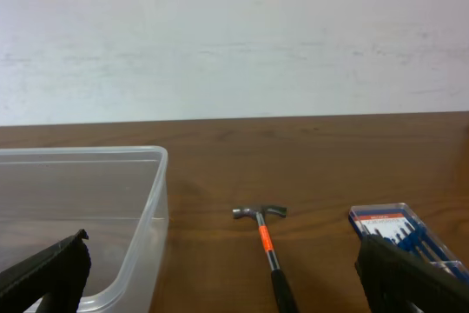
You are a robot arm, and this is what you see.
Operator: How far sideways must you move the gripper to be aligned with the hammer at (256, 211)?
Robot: About 0.04 meters right, I think.
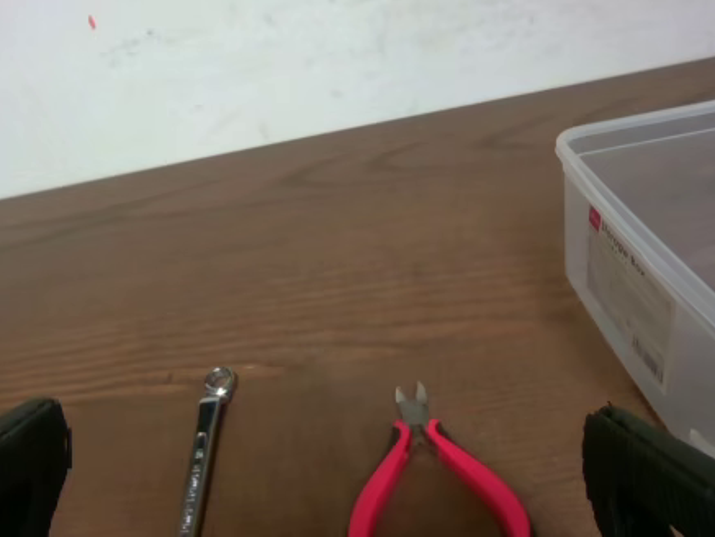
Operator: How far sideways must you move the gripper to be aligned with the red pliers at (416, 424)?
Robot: About 0.05 meters right, I think.
